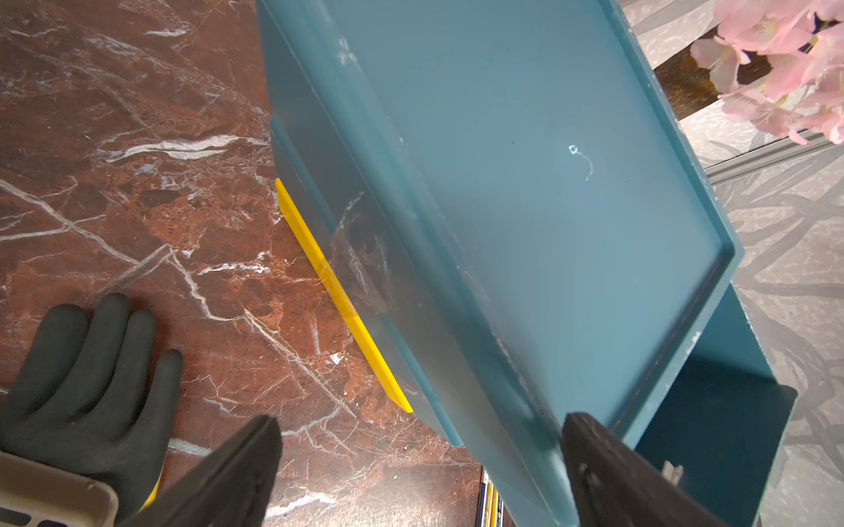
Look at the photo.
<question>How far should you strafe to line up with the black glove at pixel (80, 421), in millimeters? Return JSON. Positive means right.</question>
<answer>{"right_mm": -225}</answer>
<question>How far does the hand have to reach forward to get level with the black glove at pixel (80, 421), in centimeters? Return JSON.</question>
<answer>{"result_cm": 6.7}</answer>
